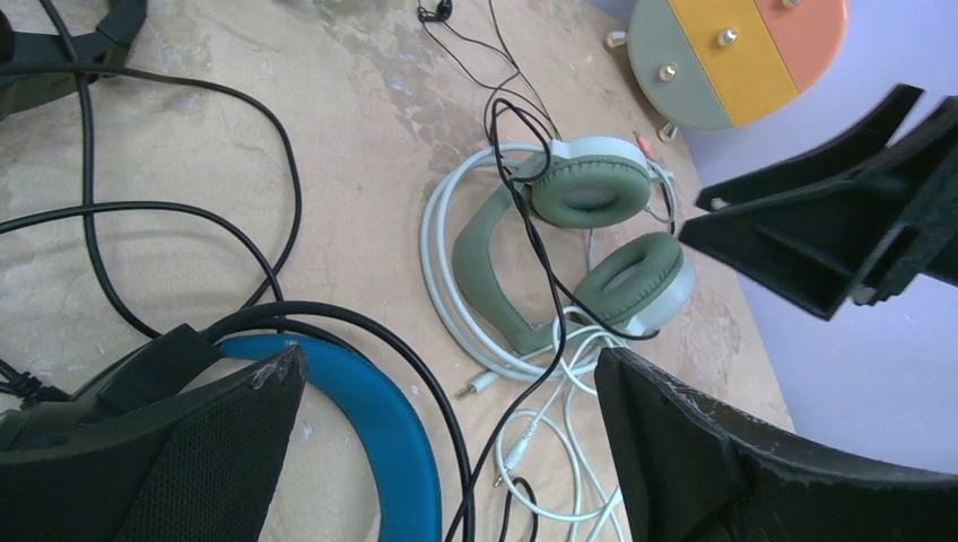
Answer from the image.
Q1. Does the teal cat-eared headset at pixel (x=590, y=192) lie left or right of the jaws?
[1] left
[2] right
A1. [2]

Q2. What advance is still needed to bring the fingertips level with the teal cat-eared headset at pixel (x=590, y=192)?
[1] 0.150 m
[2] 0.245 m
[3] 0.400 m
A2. [2]

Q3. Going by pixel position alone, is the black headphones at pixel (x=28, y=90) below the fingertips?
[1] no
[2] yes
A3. [1]

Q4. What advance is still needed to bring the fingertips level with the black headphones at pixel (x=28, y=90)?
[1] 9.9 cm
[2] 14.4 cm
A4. [1]

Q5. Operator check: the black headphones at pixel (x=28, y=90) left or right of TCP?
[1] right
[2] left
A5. [2]

